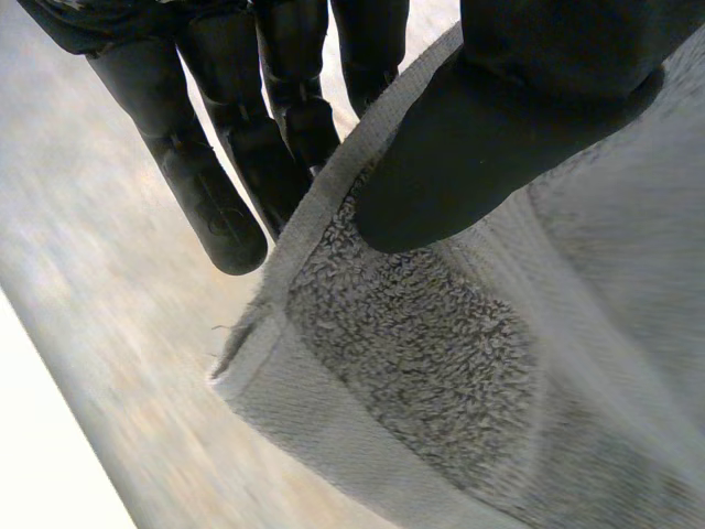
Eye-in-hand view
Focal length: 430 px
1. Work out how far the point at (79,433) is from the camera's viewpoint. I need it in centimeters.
roughly 51.4 cm
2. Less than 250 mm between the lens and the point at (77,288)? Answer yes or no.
no
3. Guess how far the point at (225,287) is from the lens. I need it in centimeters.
roughly 54.7 cm
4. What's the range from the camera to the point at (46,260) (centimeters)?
roughly 55.5 cm
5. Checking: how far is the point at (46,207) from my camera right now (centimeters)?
roughly 57.2 cm
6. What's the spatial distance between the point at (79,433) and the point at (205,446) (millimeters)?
roughly 155 mm
